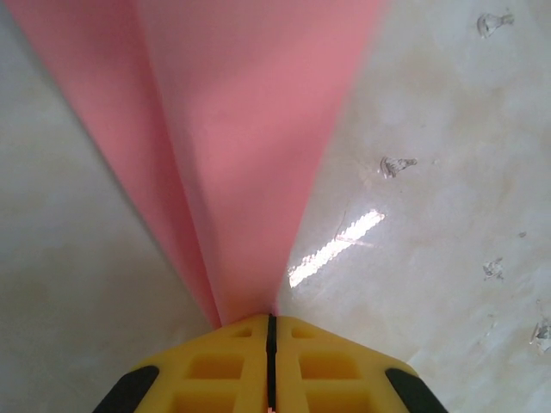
Q1. To aim at the salmon-pink paper sheet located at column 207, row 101, where should the TCP go, across and up or down? Reply in plain English.
A1. The alignment correction needed for the salmon-pink paper sheet in the tool frame is 0.6 inches left and 2.4 inches up.

Q2. How far is the salmon-pink paper sheet from me, looking through this camera? Reply in plain English.
A2. Seen from the camera, the salmon-pink paper sheet lies at a depth of 3.2 inches.

